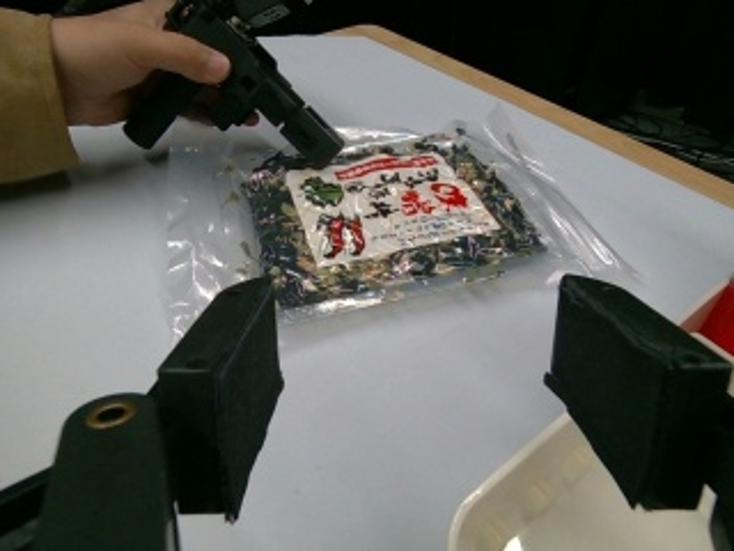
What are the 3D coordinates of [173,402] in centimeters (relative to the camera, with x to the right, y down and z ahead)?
(-2.6, 1.7, 6.8)

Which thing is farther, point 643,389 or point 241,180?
point 241,180

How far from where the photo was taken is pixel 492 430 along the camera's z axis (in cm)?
23.3

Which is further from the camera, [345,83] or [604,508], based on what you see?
[345,83]

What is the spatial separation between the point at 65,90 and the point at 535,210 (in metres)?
0.314

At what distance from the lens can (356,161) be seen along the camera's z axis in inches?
14.37

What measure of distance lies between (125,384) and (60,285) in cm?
9.1

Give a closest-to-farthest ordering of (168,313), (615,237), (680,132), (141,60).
1. (168,313)
2. (141,60)
3. (615,237)
4. (680,132)

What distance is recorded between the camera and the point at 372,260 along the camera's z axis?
29.7 centimetres

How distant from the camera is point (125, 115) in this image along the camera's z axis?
13.87 inches

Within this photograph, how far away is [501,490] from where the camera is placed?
166 millimetres

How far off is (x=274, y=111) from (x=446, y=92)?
0.752ft

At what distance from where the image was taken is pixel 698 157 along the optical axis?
175.1cm

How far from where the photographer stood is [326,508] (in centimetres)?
20.7

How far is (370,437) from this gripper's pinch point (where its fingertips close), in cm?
13.7

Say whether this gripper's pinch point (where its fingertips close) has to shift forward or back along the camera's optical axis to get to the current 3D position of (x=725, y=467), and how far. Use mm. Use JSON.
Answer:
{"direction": "back", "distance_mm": 47}

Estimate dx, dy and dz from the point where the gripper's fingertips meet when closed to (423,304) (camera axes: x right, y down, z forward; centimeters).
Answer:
(2.2, 1.0, 17.8)

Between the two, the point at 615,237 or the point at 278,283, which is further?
the point at 615,237

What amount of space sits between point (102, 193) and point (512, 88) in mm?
408

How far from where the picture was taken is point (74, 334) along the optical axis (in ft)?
0.892

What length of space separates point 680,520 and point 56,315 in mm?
322

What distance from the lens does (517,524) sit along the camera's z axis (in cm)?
19.3

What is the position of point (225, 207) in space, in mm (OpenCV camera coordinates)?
(-98, -47, 347)

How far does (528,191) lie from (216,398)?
0.320 meters

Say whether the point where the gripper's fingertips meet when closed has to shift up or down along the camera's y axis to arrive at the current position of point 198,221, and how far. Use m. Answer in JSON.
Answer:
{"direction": "up", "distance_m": 0.043}

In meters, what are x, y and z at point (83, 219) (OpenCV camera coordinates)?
(-0.194, -0.039, 0.343)

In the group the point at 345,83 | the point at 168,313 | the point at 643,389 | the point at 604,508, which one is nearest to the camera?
the point at 643,389
